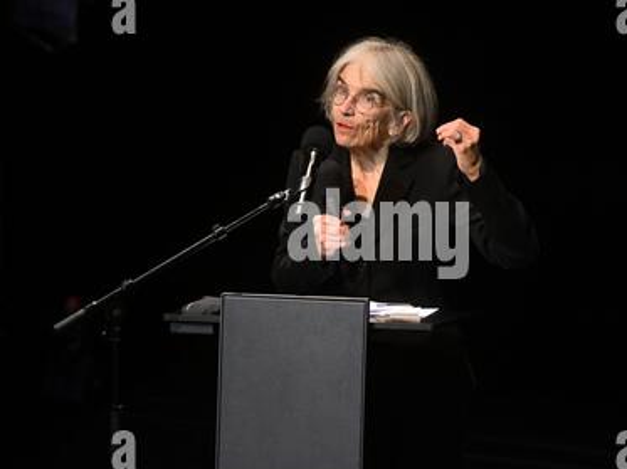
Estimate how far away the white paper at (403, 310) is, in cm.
532.4
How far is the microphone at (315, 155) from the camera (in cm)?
622.5
